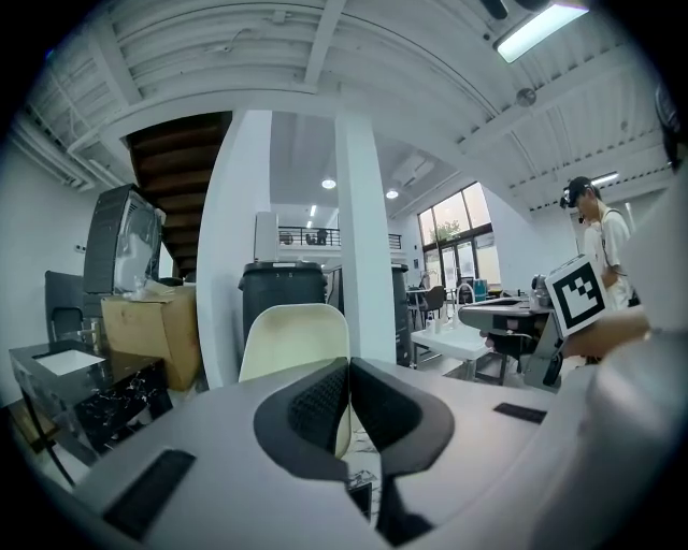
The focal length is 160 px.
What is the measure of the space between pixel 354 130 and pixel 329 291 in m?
1.302

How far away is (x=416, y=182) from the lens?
488.9 centimetres

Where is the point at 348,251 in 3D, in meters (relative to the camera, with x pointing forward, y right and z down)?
(0.882, 0.016, -0.135)

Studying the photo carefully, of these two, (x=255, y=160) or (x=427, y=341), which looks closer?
(x=427, y=341)

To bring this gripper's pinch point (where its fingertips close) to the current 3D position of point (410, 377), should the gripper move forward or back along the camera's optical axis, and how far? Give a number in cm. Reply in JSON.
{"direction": "back", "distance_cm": 4.2}

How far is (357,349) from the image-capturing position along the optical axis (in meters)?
0.795

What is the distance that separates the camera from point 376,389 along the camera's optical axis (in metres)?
0.074

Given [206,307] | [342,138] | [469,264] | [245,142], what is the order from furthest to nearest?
[469,264]
[245,142]
[342,138]
[206,307]

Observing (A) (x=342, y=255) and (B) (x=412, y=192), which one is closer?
(A) (x=342, y=255)

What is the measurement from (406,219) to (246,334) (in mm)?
6737

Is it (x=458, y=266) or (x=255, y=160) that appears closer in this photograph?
(x=255, y=160)

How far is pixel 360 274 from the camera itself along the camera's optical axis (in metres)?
0.793

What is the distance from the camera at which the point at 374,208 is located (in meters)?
0.858

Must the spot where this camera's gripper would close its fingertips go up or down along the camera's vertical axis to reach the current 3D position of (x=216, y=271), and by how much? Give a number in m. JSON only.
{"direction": "up", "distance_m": 0.084}

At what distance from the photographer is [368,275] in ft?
2.645

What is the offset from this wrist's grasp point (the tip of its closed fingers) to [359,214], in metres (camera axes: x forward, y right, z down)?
(0.713, 0.064, -0.383)

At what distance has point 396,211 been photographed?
6.068 metres

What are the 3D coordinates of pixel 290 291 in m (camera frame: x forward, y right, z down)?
(0.977, -0.343, 0.095)

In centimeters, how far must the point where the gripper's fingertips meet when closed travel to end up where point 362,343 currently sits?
71.3

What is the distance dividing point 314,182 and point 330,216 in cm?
167.4

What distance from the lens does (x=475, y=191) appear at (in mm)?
4206

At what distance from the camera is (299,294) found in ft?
3.269

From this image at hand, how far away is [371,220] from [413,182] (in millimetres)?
5382

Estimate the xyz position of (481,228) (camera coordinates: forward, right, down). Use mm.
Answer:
(4168, 4287, -1537)

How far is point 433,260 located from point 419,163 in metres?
3.466

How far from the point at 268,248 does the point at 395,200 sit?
5.328 m

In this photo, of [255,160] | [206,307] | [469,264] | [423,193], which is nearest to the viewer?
[206,307]
